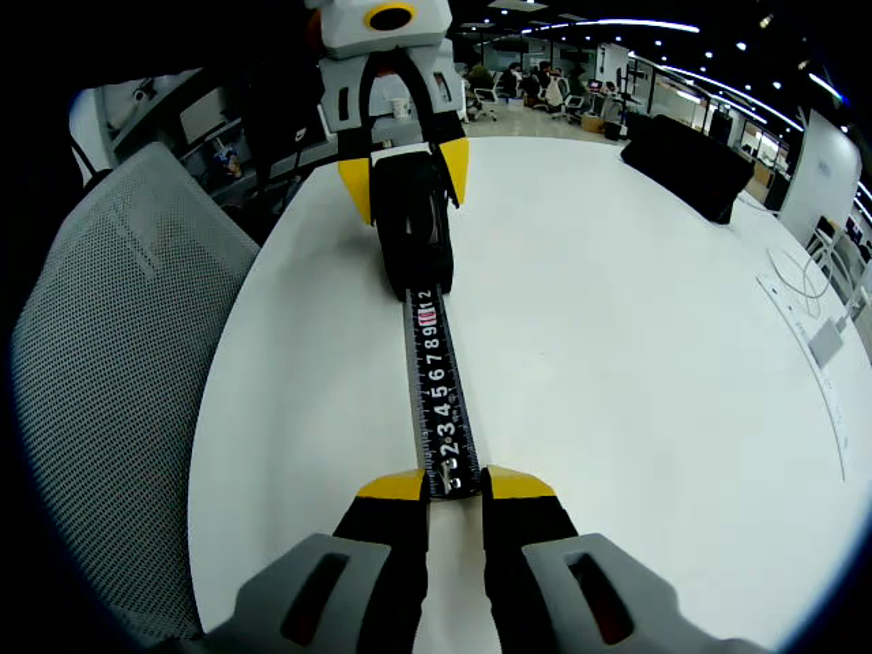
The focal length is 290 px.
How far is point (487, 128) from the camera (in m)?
2.932
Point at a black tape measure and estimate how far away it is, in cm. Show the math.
Position in the image: (438, 394)
Edges: (412, 399), (460, 388)
Span in pixels = √((460 − 412)² + (399 − 388)²) = 49 px
Actual span ≈ 2.5 cm
Depth = focal length × actual span / span in pixels = 290 × 2.5 / 49 = 14.8 cm
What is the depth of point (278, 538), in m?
0.103
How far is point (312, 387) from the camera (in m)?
0.159
